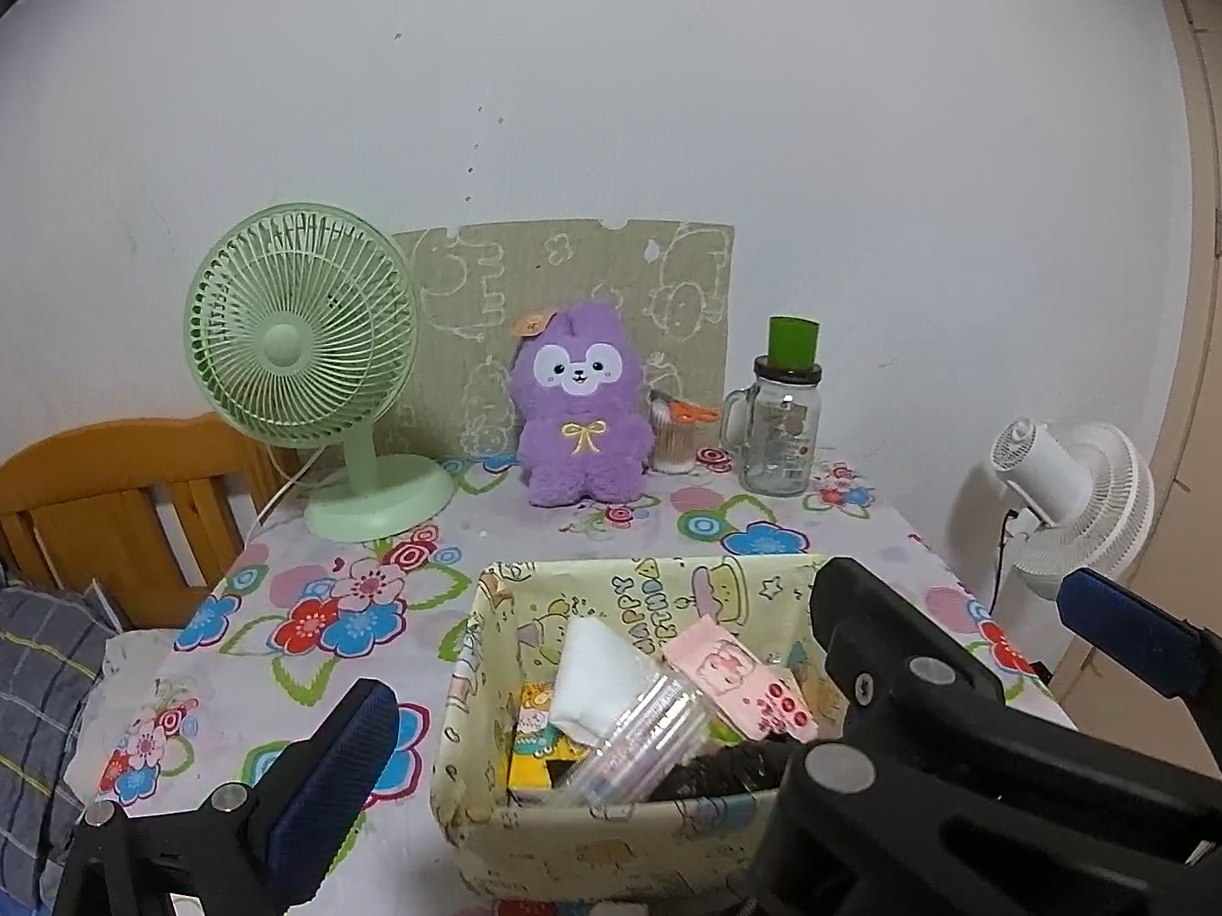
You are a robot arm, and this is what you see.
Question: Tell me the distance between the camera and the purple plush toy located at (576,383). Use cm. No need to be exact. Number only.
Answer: 52

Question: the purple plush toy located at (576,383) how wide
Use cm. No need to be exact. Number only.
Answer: 12

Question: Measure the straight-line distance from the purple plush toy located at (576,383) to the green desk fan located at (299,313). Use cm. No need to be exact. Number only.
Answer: 28

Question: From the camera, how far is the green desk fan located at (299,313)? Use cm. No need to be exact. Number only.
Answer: 33

